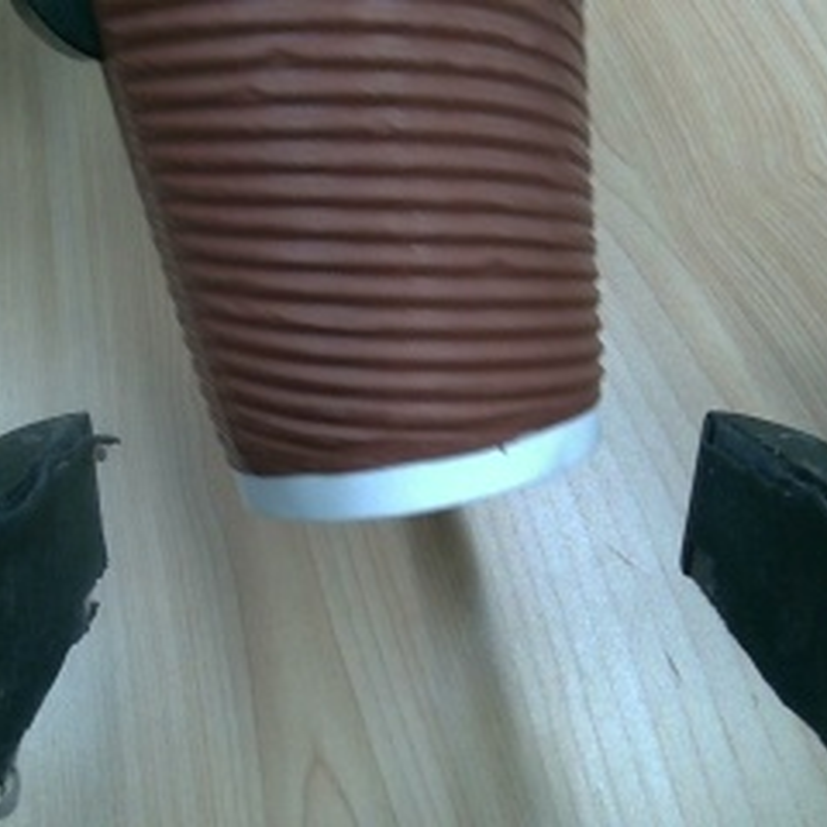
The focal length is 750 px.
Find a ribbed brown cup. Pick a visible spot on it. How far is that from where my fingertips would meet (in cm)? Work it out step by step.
Where the fingertips would meet: pixel (391, 456), depth ~ 11.2 cm
Ribbed brown cup: pixel (356, 129), depth ~ 8.7 cm
Ahead = object depth - fingertip depth = 8.7 - 11.2 = -2.5 cm
Right of the fingertips ~ -0.6 cm
Down from the fingertips ~ -3.9 cm
Distance = sqrt(ahead**2 + right**2 + down**2) = sqrt((-2.5)**2 + (-0.6)**2 + (-3.9)**2) = 4.7 cm
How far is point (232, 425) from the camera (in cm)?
10.5
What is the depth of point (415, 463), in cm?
9.6
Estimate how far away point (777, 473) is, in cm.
8.0
